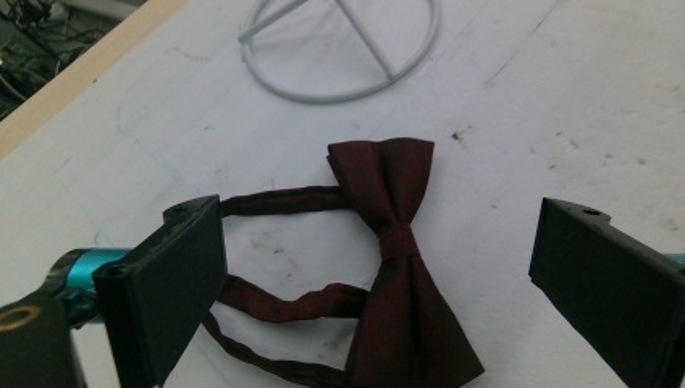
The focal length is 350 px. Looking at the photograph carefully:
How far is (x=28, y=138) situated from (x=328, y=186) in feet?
0.75

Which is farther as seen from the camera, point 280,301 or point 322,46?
point 322,46

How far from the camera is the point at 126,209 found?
0.691 ft

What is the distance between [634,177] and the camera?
0.17 metres

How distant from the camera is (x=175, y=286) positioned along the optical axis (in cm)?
7.0

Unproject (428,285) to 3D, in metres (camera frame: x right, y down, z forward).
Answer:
(0.036, 0.038, 0.147)

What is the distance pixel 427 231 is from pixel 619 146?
0.352 ft

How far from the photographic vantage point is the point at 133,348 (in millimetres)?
59

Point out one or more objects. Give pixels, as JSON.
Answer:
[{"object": "dark maroon fabric bow tie", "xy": [396, 259]}]

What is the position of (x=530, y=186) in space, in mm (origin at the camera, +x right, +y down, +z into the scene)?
(94, -4, 176)

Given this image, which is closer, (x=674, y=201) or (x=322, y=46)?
(x=674, y=201)

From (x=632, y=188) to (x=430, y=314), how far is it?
0.388ft

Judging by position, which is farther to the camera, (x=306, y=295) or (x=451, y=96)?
(x=451, y=96)

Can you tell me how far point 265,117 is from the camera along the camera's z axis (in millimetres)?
222

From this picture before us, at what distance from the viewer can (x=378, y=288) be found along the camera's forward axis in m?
0.15

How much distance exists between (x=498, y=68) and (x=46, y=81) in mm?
1617

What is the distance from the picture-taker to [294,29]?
0.25m

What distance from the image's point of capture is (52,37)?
1379 mm
